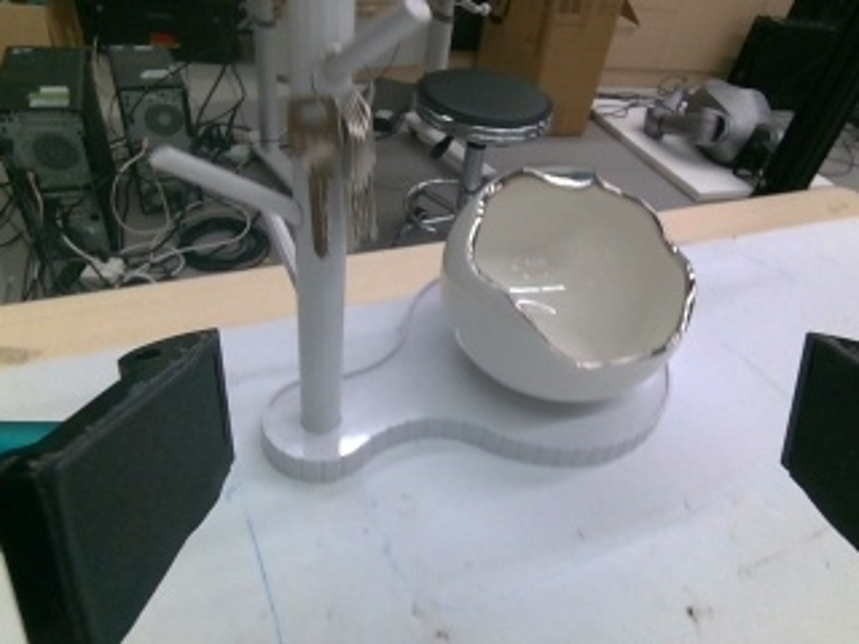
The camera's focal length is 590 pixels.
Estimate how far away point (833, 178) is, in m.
2.47
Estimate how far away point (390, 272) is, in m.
0.45
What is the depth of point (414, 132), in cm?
215.9
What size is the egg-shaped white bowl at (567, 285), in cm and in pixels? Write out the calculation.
Real span: about 12.7 cm
Edge pixels: (454, 223), (671, 351)
Apparent span = sqrt((671 - 454)^2 + (351 - 223)^2) = 252 px
